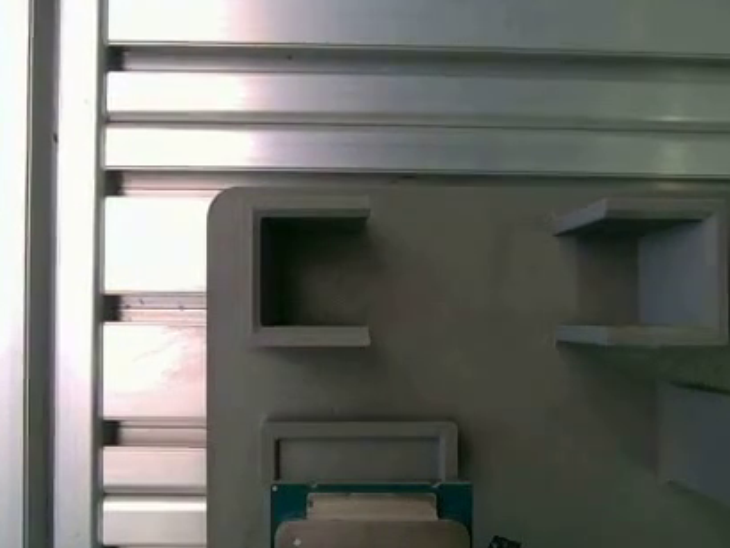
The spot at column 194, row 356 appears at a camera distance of 221 mm.
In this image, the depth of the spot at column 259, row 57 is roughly 229 mm.
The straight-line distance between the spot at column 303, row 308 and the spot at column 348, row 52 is 84 mm.
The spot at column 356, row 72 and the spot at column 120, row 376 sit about 124 mm from each other.
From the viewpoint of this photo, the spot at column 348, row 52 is 230 mm away.
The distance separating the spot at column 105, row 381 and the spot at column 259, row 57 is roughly 115 mm.
